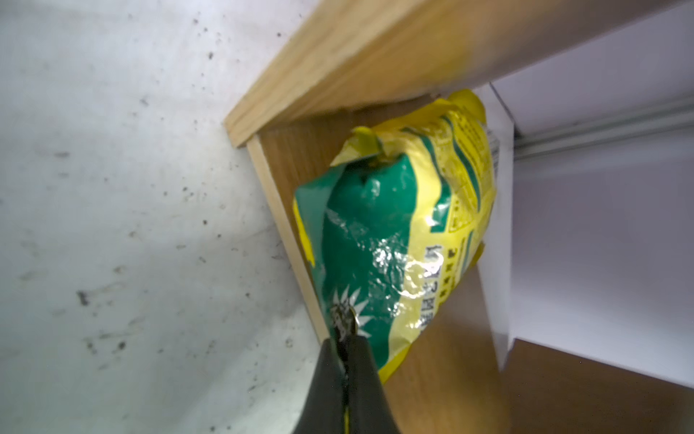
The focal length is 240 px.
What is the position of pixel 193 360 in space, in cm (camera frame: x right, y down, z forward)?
(-5.6, 5.2, 9.2)

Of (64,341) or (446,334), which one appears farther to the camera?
(446,334)

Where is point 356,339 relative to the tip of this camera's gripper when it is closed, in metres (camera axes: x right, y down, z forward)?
(0.004, -0.008, -0.007)

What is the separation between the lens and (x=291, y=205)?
0.101 meters

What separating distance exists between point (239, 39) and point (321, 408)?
0.448ft

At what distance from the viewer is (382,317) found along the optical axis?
0.298 feet

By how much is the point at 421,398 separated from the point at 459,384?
2.14 inches

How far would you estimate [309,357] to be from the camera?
12.4cm

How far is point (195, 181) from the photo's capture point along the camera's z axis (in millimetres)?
96

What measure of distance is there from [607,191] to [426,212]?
438mm

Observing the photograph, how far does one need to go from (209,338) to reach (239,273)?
0.025m

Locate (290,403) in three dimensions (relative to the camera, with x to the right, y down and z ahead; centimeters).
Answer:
(-2.5, 8.5, 11.6)

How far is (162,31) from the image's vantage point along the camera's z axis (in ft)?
0.303

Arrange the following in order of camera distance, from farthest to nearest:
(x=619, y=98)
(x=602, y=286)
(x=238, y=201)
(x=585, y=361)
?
(x=602, y=286), (x=619, y=98), (x=585, y=361), (x=238, y=201)

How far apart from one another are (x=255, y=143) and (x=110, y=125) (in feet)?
0.151

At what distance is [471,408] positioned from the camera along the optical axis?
0.192m

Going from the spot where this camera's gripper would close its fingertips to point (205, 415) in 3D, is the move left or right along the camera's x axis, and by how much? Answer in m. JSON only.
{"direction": "left", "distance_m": 0.053}

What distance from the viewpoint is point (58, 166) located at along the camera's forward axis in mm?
73

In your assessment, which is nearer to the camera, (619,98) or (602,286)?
(619,98)

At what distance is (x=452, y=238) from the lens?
0.094 metres

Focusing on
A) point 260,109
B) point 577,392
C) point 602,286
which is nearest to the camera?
point 260,109

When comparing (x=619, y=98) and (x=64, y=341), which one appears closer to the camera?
(x=64, y=341)

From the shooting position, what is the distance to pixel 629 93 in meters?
0.316

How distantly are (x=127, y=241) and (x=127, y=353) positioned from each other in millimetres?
34

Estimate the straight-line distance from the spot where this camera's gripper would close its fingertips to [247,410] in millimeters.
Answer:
50

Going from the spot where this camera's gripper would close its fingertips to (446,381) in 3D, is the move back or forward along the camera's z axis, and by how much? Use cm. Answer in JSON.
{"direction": "forward", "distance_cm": 7.4}

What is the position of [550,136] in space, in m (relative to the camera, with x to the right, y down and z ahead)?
(0.334, -0.115, 0.390)
